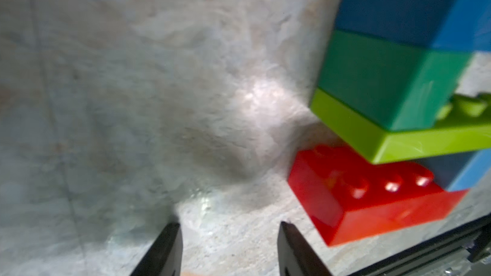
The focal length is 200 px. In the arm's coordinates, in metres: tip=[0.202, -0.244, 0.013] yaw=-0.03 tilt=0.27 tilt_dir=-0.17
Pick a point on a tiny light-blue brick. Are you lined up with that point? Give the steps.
Tiny light-blue brick: at (459, 169)
Spot straight below the gripper: (224, 217)
Error right in the image ≈ 0.080 m
Error up in the image ≈ 0.040 m
Image right, in the arm's axes = (cos(yaw), sin(yaw)) = (cos(-0.03), sin(-0.03)) = (1.000, -0.030)
Image up, in the arm's axes = (-sin(yaw), cos(yaw)) = (0.030, 1.000)
Move = error right × image right + error up × image up = 0.080 × (1.000, -0.030) + 0.040 × (0.030, 1.000) = (0.081, 0.038) m
New position = tip + move = (0.202, -0.244) + (0.081, 0.038) = (0.283, -0.206) m
Distance to move = √(0.081² + 0.038²) = 0.089 m
Lined up (within 0.02 m)? 0.089 ≥ 0.02, so no
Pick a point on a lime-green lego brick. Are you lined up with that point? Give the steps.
Lime-green lego brick: at (461, 133)
Spot straight below the gripper: (224, 217)
Error right in the image ≈ 0.067 m
Error up in the image ≈ 0.057 m
Image right, in the arm's axes = (cos(yaw), sin(yaw)) = (cos(-0.03), sin(-0.03)) = (1.000, -0.030)
Image up, in the arm's axes = (-sin(yaw), cos(yaw)) = (0.030, 1.000)
Move = error right × image right + error up × image up = 0.067 × (1.000, -0.030) + 0.057 × (0.030, 1.000) = (0.069, 0.055) m
New position = tip + move = (0.202, -0.244) + (0.069, 0.055) = (0.271, -0.189) m
Distance to move = √(0.069² + 0.055²) = 0.088 m
Lined up (within 0.02 m)? 0.088 ≥ 0.02, so no
